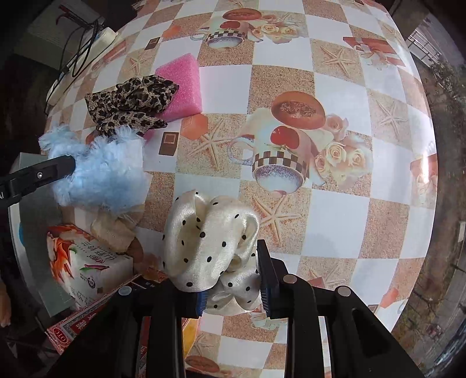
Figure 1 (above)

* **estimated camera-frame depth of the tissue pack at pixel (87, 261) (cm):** 13
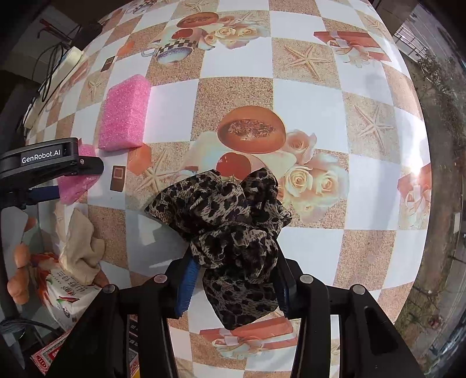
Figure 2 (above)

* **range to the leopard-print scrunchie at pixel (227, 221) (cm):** 10
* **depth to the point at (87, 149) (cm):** 14
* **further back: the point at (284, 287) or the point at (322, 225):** point at (322, 225)
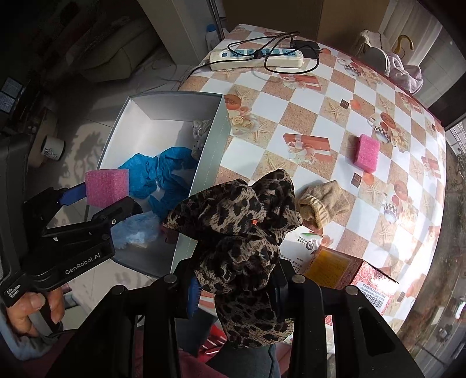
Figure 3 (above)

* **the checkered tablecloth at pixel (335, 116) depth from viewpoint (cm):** 31
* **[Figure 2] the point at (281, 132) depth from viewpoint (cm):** 13
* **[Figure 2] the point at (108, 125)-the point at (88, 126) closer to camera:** point at (108, 125)
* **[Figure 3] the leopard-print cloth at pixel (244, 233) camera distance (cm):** 9
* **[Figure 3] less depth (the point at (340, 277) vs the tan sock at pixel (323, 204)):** point at (340, 277)
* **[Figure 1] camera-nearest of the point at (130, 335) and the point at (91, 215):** point at (130, 335)
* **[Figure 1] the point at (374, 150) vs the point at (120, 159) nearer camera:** point at (120, 159)
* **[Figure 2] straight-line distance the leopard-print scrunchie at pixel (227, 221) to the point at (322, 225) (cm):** 8
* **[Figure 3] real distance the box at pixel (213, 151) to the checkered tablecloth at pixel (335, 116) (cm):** 26
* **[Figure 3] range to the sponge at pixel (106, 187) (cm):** 15
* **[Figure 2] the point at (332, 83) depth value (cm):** 12
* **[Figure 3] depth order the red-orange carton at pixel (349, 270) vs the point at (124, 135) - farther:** point at (124, 135)
